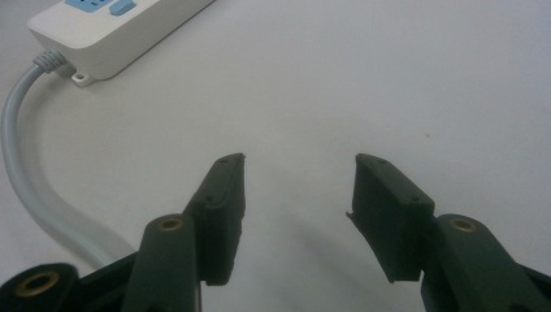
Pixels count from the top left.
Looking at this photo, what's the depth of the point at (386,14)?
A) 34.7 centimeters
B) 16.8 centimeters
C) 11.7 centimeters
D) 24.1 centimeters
D)
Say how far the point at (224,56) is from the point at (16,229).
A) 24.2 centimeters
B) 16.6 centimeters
B)
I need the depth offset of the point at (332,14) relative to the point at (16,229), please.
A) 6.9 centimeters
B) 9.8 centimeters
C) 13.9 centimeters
B)
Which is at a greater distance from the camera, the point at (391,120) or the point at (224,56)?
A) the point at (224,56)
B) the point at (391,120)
A)
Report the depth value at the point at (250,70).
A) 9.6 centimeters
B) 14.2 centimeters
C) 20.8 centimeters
C)
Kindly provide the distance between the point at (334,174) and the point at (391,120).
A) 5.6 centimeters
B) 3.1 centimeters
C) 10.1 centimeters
A)
